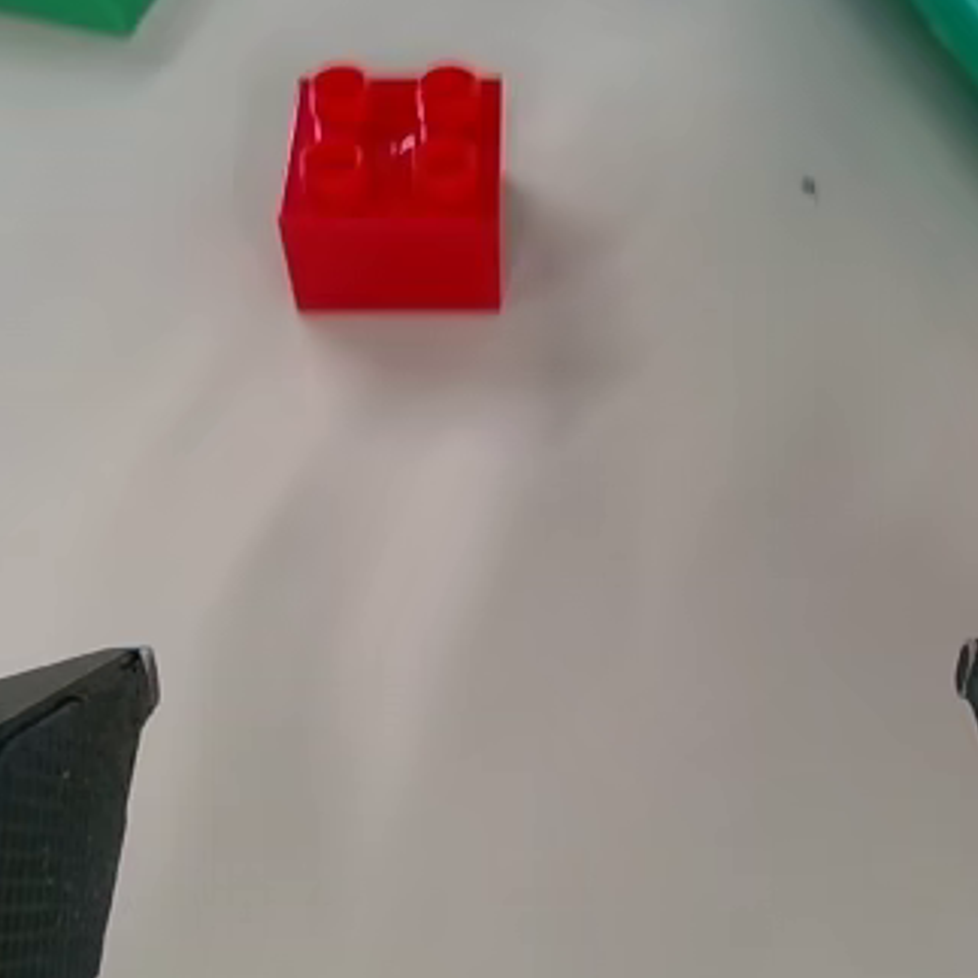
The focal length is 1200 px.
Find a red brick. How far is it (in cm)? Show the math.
Location: (395, 183)
Opposite edges: (389, 76), (392, 309)
Apparent size = sqrt((392 - 389)^2 + (309 - 76)^2) = 233 px
True size: about 3.7 cm
Depth = focal length * true size / apparent size = 1200 * 3.7 / 233 = 19.1 cm
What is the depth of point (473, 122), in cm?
18.6
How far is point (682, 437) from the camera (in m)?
0.181
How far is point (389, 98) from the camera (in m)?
0.190
